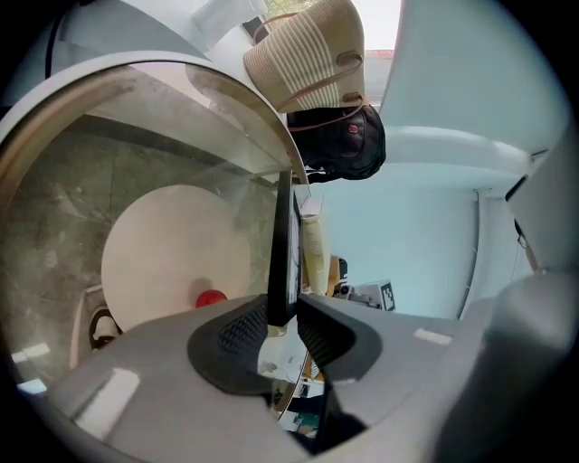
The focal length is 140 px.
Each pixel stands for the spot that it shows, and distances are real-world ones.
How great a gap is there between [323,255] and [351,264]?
159.4 cm

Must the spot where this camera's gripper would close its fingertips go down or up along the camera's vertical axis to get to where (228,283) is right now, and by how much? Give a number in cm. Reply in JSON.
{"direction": "down", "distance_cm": 11.7}

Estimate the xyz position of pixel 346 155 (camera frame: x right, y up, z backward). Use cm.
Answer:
(18.4, 24.4, -39.1)

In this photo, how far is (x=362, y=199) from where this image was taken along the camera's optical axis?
1524 millimetres

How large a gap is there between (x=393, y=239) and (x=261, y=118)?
184.1 centimetres

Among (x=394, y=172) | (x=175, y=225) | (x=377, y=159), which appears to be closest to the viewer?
(x=175, y=225)

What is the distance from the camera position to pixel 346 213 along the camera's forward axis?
5.293 feet

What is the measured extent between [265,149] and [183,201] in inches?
8.85

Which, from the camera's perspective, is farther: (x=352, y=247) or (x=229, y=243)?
(x=352, y=247)

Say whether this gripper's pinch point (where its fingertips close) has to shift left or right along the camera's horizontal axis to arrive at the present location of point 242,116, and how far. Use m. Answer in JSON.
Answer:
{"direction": "left", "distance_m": 0.076}

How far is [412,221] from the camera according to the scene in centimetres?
132.0

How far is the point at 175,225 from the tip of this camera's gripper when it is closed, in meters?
0.31

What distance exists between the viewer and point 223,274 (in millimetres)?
385

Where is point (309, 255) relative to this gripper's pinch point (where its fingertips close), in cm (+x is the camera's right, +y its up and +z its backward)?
(3.5, 0.1, -16.9)

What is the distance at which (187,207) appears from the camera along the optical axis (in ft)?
0.93

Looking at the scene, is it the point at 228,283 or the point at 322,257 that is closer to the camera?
the point at 322,257

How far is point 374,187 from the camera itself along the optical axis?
4.770 ft

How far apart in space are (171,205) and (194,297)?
0.22 meters

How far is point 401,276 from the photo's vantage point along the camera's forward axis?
4.637 ft

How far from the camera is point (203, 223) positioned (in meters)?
0.33

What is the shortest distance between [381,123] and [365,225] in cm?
136.1

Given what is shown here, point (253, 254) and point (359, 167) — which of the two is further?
point (253, 254)

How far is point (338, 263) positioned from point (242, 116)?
1664mm

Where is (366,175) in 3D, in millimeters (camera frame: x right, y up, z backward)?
(281, 197, -436)

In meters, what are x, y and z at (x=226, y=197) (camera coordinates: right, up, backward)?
(-0.196, 0.103, -0.402)

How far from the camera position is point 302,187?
0.38 meters

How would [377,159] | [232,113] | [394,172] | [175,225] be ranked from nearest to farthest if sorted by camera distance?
1. [232,113]
2. [175,225]
3. [377,159]
4. [394,172]
